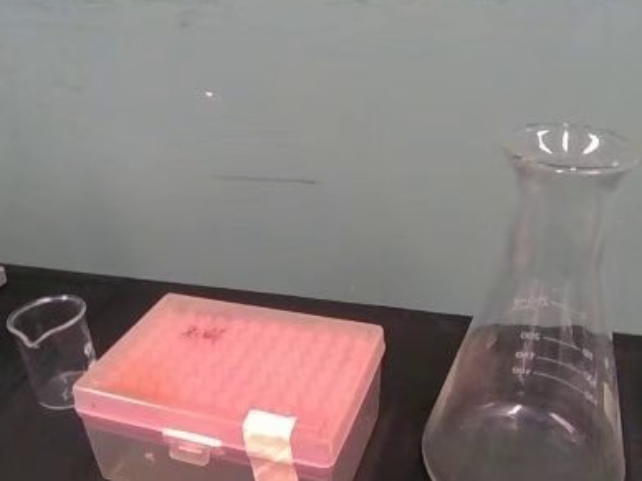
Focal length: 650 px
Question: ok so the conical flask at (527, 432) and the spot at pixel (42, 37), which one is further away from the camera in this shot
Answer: the spot at pixel (42, 37)

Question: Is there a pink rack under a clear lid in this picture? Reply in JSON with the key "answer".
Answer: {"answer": "yes"}

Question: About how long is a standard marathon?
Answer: A standard marathon is about 42.2 kilometres long.

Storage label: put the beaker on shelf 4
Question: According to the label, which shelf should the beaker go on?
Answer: The beaker should go on shelf 4.

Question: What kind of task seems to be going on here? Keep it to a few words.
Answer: Handling laboratory equipment

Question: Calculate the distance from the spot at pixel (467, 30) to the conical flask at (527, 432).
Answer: 0.405m

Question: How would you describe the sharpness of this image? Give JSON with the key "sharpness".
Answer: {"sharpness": "a bit soft and grainy"}

